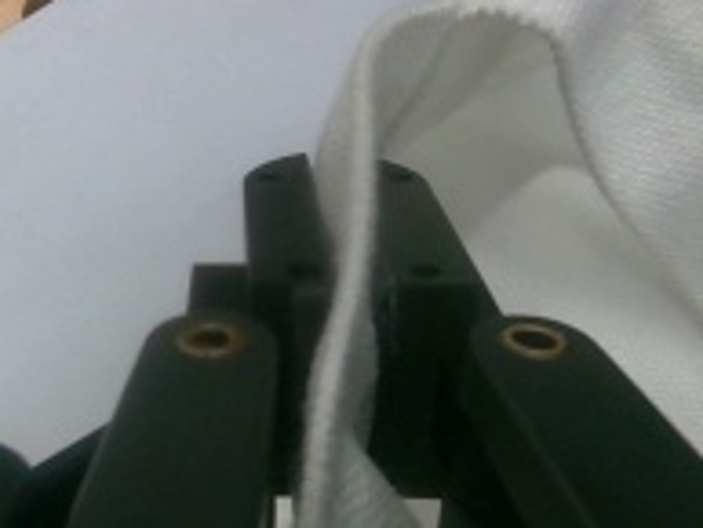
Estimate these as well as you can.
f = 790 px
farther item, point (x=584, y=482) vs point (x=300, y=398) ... point (x=300, y=398)
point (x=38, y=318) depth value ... 255mm
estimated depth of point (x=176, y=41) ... 336mm
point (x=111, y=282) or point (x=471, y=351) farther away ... point (x=111, y=282)
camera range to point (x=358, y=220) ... 98mm
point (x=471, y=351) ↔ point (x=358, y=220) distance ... 25mm
